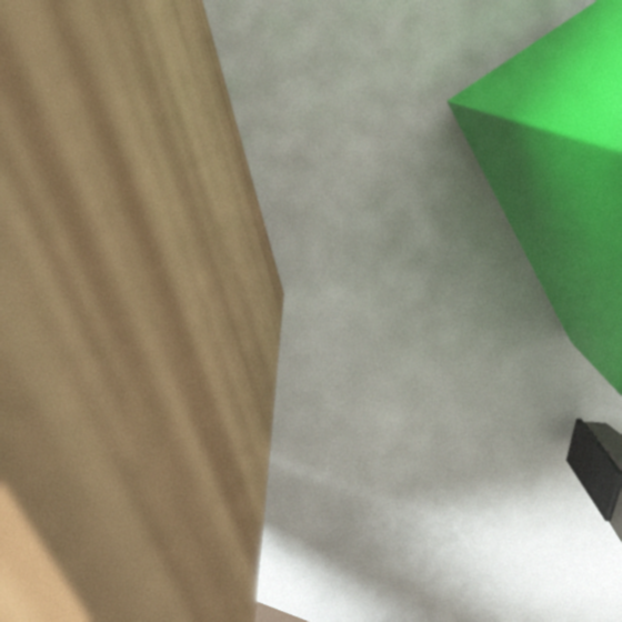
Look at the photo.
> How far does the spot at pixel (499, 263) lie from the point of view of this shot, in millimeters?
92
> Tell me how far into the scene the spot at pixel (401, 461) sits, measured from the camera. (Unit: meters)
0.110
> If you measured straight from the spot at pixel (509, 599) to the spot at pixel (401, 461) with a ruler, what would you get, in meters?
0.053
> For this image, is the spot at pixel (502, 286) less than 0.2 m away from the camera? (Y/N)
Y
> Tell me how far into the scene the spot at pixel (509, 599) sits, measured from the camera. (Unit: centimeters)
12.9
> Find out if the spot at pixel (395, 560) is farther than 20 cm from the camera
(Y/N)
N
